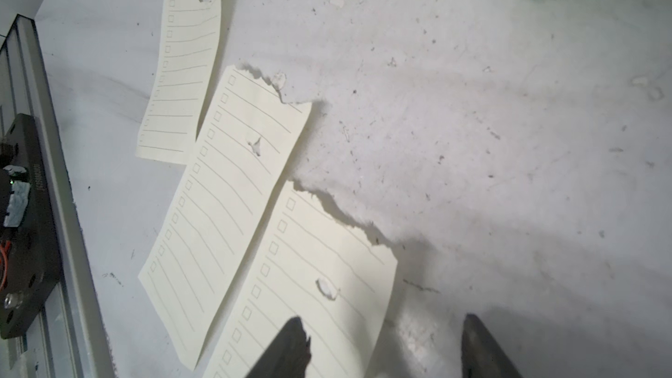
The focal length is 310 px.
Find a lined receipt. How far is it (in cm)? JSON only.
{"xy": [250, 131], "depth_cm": 15.7}
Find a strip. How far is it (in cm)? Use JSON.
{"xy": [191, 8], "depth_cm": 20.7}
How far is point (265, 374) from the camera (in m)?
0.070
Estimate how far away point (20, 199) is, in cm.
24.0
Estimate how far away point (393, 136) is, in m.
0.120
